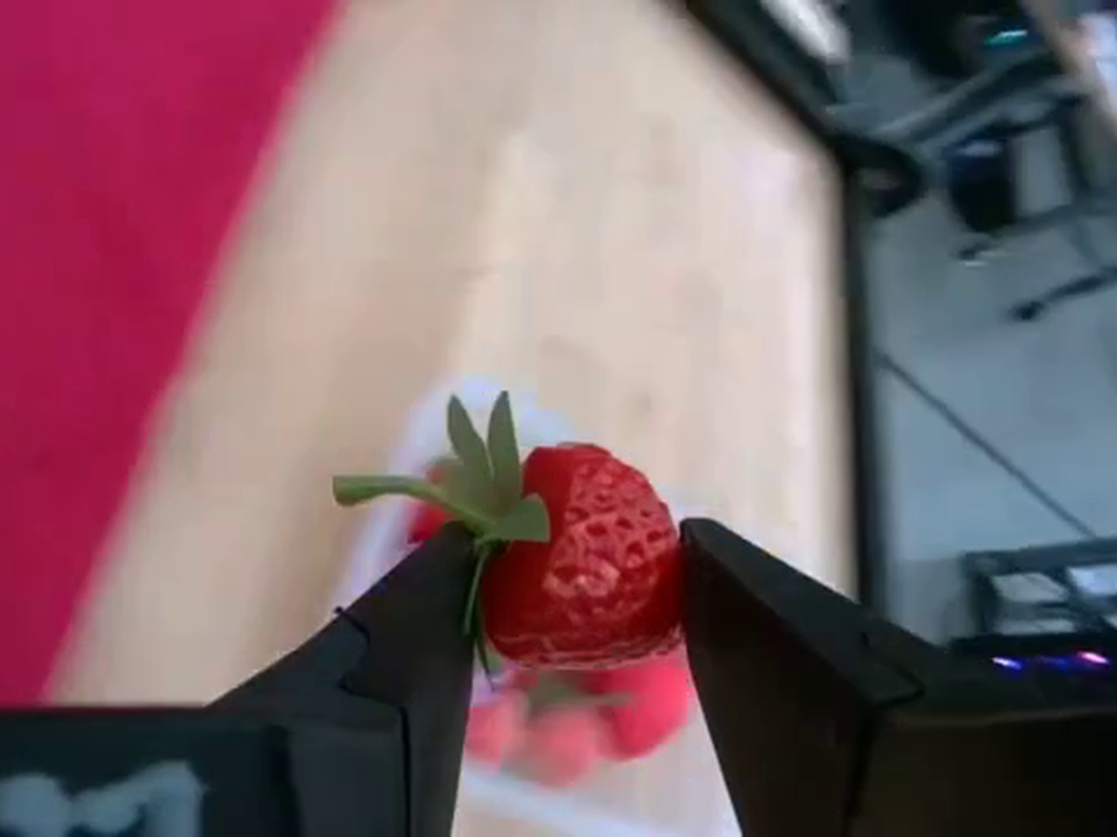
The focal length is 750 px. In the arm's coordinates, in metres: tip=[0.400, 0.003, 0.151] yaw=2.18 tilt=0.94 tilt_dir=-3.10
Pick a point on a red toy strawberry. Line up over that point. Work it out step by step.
Red toy strawberry: at (585, 559)
Going straight down, the gripper lands at: (576, 550)
Error right in the image ~ -0.010 m
Error up in the image ~ -0.005 m
Image right, in the arm's axes = (cos(yaw), sin(yaw)) = (cos(2.18), sin(2.18)) = (-0.572, 0.820)
Image up, in the arm's axes = (-sin(yaw), cos(yaw)) = (-0.820, -0.572)
Move = error right * image right + error up * image up = -0.010 * (-0.572, 0.820) + (-0.005) * (-0.820, -0.572) = (0.010, -0.005) m
Target = tip + move = (0.400, 0.003) + (0.010, -0.005) = (0.410, -0.002) m
Distance to move = sqrt(0.010**2 + (-0.005)**2) = 0.011 m
Already lined up (within 0.02 m)? 0.011 < 0.02, so yes
